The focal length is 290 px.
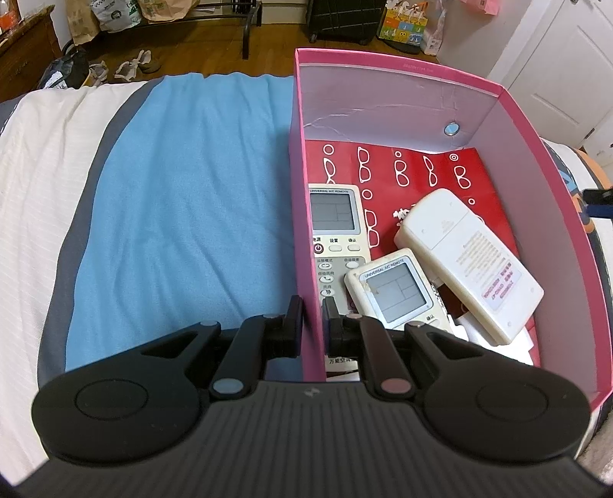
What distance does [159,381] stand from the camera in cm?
5.6

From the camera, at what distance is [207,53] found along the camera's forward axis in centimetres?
101.1

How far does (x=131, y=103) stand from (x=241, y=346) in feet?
1.13

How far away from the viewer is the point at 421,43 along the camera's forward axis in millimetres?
1283

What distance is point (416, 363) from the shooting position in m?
0.08

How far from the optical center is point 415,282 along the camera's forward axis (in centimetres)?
17.8

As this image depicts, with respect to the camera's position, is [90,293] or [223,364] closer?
[223,364]

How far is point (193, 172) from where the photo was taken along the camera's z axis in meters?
0.24

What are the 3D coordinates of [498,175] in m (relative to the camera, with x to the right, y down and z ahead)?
(0.186, -0.062, 0.235)

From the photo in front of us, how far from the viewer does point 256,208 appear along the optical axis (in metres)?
0.23

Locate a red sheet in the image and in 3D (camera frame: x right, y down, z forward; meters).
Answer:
(422, 169), at (0.109, -0.067, 0.261)

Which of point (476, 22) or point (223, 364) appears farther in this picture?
point (476, 22)

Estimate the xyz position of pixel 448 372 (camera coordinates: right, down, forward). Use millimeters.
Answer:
(35, 34, 61)

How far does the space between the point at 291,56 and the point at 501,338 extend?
126.6 centimetres

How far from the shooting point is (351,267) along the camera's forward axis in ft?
0.65

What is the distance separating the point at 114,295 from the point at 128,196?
91 mm

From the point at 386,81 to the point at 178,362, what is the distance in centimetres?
23.8

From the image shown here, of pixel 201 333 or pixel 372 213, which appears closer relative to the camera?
pixel 201 333
